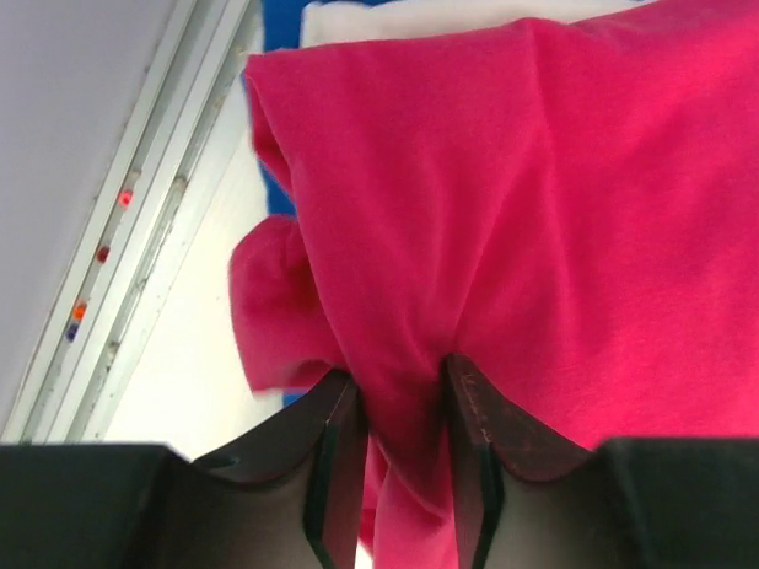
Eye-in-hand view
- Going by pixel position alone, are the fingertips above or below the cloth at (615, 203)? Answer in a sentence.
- The fingertips appear below the cloth at (615, 203) in the photo.
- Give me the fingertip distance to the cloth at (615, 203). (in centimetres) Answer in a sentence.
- Measured from the fingertips, the cloth at (615, 203) is 8.4 centimetres away.
